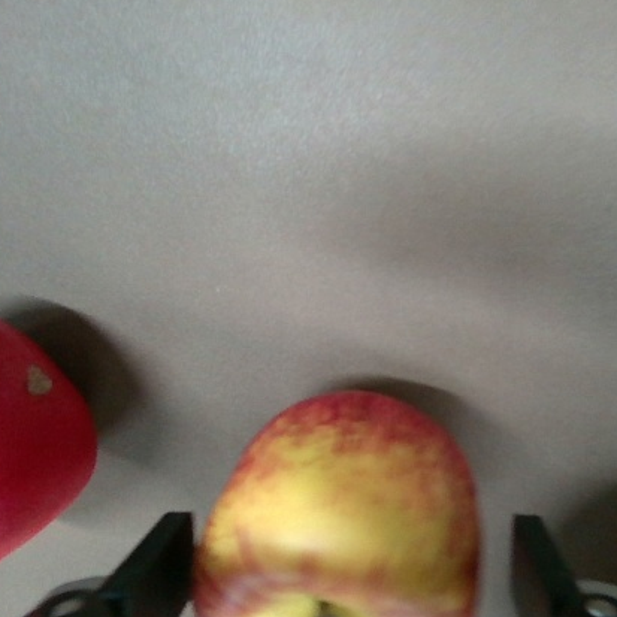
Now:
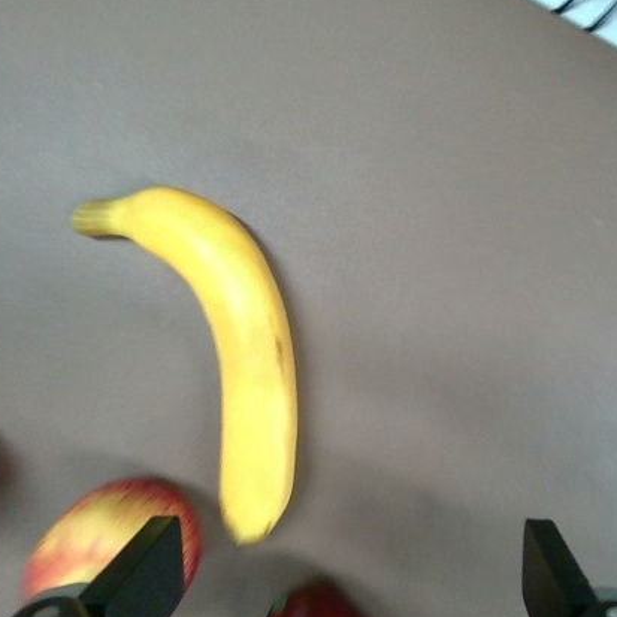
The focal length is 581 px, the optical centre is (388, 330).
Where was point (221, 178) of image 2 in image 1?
out of view
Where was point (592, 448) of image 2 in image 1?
out of view
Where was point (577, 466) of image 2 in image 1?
out of view
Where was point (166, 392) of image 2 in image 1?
[374, 212]
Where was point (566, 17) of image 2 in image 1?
out of view
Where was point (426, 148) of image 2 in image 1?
out of view
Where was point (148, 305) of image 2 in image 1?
[314, 40]
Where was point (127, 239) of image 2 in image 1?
out of view
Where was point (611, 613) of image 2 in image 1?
on the gripper
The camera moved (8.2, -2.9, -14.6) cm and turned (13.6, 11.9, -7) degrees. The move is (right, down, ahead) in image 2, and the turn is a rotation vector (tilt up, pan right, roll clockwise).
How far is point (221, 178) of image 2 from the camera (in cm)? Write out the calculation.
In image 1: out of view, so can't triangulate
Estimated depth ≈ 30.3 cm
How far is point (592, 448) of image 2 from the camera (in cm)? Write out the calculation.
In image 1: out of view, so can't triangulate
Estimated depth ≈ 32.0 cm
